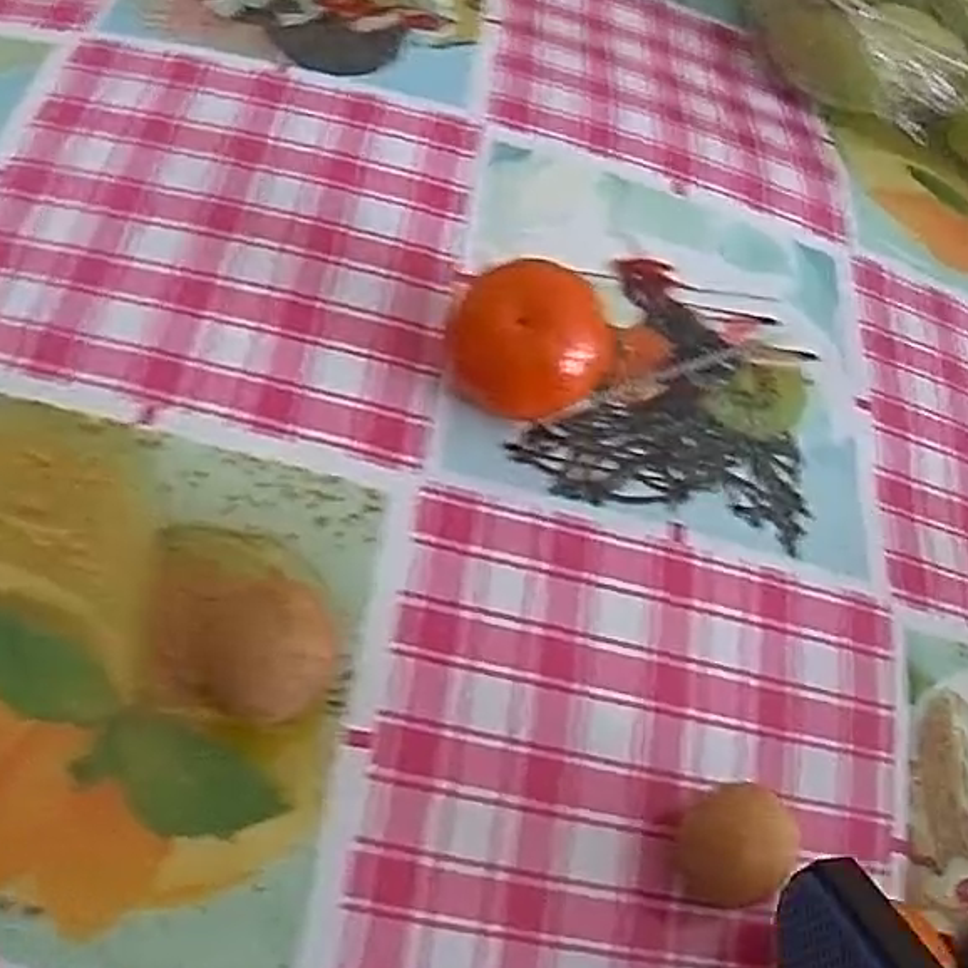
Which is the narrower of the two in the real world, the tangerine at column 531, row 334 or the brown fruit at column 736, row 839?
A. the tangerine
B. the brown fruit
B
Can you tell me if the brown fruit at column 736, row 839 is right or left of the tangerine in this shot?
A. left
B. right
B
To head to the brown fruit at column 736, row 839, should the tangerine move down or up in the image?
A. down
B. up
A
